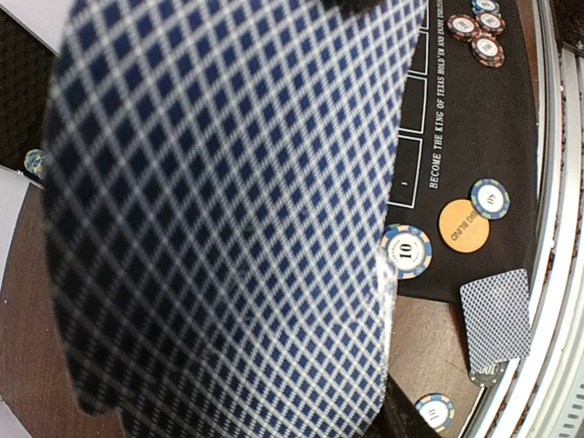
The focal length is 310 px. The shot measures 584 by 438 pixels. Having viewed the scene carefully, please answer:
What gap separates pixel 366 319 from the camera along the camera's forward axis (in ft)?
0.208

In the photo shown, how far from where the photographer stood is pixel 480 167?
0.254m

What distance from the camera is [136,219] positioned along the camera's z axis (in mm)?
36

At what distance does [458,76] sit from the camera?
0.909 feet

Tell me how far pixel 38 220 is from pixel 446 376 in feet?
1.901

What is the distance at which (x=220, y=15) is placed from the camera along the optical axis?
33 millimetres

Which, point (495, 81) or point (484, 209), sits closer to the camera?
point (484, 209)

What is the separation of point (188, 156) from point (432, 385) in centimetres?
27.6

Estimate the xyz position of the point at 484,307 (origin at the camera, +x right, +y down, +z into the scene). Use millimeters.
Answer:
(152, 66, 216)

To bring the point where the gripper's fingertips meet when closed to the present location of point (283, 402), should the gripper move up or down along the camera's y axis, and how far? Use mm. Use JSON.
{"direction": "up", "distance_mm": 18}

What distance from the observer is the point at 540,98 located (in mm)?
257

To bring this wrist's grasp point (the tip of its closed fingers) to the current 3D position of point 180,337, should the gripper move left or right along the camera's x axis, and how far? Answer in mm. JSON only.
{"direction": "left", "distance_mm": 20}

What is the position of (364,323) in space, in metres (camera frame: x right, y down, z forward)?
(0.014, 0.021, 0.063)

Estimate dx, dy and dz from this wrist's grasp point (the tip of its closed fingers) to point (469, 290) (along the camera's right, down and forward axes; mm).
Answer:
(135, -2, 125)

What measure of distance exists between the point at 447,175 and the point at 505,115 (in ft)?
0.343

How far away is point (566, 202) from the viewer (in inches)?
9.20

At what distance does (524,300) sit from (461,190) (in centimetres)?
11.4

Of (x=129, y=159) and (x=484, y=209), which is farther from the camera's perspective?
(x=484, y=209)

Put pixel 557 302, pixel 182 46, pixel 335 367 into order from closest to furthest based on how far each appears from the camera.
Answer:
pixel 182 46, pixel 335 367, pixel 557 302

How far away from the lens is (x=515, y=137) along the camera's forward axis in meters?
0.250

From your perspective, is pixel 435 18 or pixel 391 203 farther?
pixel 435 18

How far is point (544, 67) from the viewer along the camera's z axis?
0.858 feet

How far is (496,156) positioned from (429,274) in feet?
0.446

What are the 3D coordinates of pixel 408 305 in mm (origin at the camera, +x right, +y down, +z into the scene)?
(93, 67, 249)

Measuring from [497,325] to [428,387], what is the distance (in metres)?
0.081

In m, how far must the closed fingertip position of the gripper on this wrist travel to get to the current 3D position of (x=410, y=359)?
0.184

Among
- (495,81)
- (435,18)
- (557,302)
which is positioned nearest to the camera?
(557,302)
